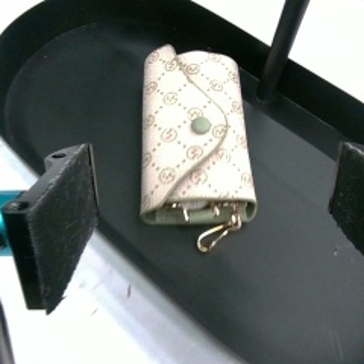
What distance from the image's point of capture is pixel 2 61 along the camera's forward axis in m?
0.21

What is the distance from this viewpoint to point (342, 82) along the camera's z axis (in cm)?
24.4

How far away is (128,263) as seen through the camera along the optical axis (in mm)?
176

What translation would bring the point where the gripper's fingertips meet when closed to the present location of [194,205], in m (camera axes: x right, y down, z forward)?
(-0.004, 0.006, 0.063)

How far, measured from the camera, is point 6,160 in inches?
7.92

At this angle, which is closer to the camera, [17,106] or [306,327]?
[306,327]

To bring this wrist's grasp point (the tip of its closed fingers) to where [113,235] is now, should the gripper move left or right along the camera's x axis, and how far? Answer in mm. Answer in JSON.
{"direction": "left", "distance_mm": 48}

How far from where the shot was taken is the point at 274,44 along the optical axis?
18.4 cm

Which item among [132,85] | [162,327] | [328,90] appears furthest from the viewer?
[132,85]

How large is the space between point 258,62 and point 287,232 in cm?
11.7

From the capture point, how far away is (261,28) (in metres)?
0.26

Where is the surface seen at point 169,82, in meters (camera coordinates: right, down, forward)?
(-0.007, -0.058, 0.192)

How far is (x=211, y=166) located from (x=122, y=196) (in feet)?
0.19

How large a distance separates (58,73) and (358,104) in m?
0.20

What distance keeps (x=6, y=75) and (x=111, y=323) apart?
17.1 cm

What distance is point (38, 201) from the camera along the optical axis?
0.243 feet

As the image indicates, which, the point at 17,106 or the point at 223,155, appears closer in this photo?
the point at 223,155

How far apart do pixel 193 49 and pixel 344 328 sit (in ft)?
0.67

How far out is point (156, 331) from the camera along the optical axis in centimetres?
16.2

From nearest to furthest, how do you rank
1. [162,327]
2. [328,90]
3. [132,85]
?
1. [162,327]
2. [328,90]
3. [132,85]

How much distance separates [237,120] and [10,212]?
0.14m

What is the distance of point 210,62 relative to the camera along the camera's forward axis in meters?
0.20

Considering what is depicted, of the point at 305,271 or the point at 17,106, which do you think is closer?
the point at 305,271

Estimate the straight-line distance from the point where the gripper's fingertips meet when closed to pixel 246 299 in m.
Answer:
0.08

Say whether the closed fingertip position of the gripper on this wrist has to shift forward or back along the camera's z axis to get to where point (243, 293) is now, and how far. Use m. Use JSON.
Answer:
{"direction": "forward", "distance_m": 0.058}

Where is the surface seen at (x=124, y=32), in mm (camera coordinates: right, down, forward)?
(-43, -114, 252)

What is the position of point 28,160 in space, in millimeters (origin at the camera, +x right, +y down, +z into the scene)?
(-91, -13, 195)
